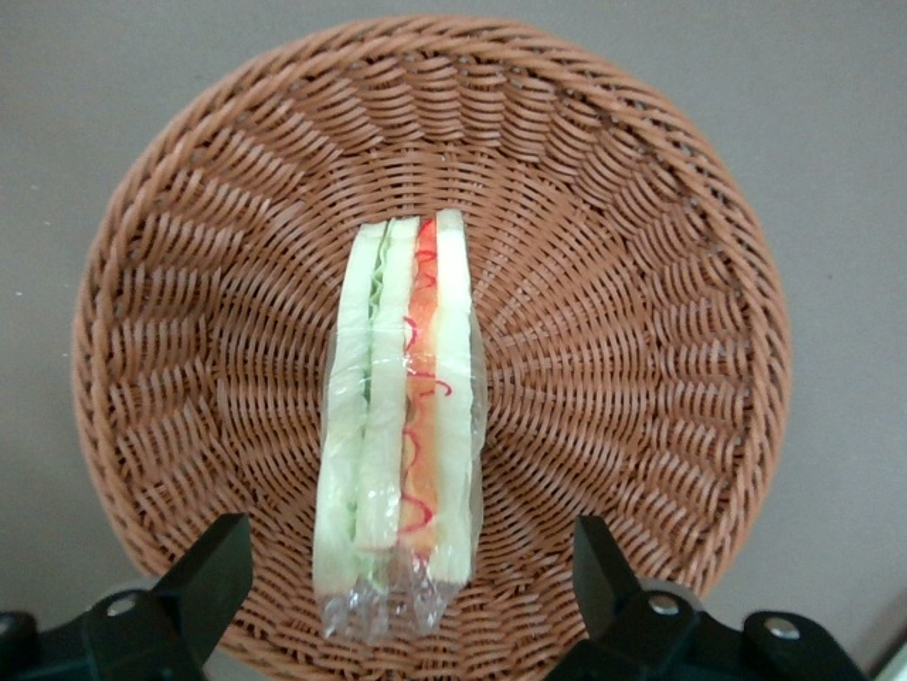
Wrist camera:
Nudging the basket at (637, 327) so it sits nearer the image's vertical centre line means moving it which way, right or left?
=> left
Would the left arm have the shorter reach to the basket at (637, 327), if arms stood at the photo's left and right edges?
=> no
